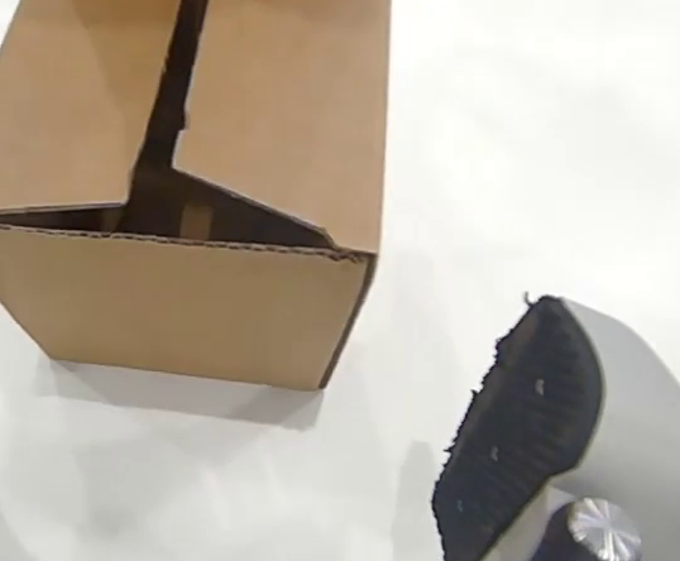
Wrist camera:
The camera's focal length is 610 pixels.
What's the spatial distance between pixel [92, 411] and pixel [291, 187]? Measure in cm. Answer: 10.1
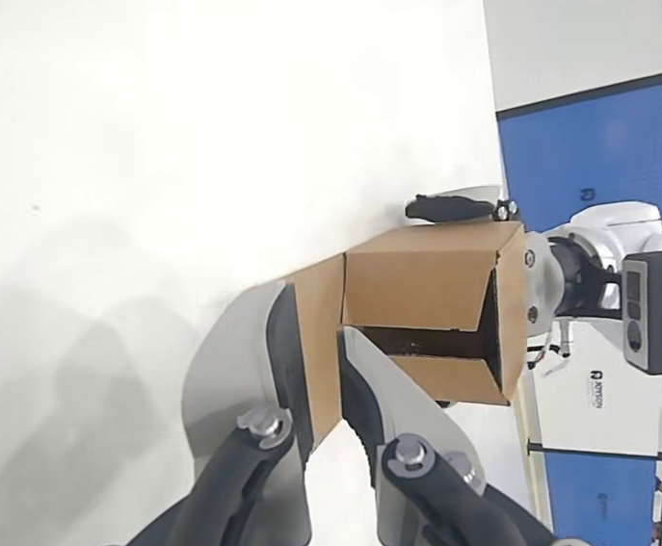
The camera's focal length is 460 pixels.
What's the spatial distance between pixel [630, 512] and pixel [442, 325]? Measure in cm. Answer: 472.6
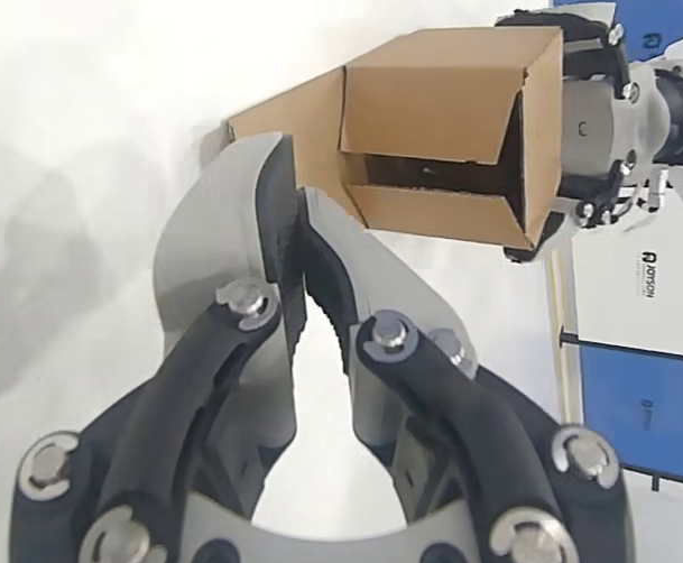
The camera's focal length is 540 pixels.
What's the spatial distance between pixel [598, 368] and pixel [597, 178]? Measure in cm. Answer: 441.7
